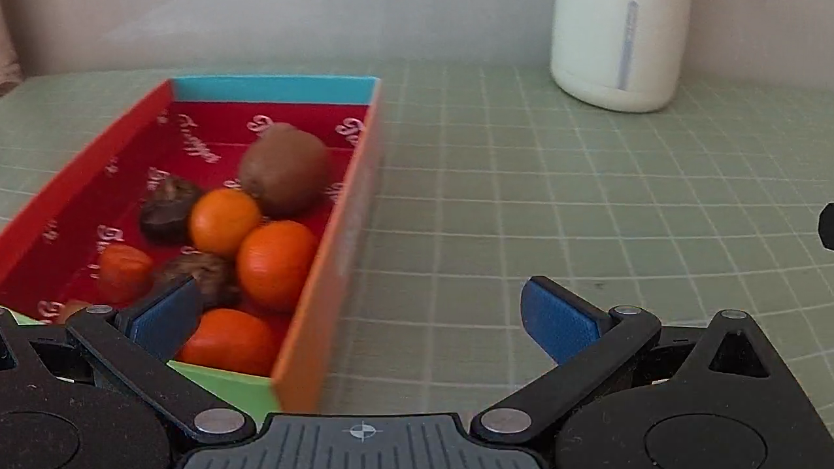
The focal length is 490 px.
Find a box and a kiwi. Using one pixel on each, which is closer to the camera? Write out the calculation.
Box: pixel (194, 127), depth ≈ 36.4 cm
Kiwi: pixel (285, 169), depth ≈ 27.0 cm
Depths: 27.0 < 36.4
Closer to the camera: kiwi
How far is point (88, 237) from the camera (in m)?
0.26
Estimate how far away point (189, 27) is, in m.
0.55
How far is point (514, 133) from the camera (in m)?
0.36
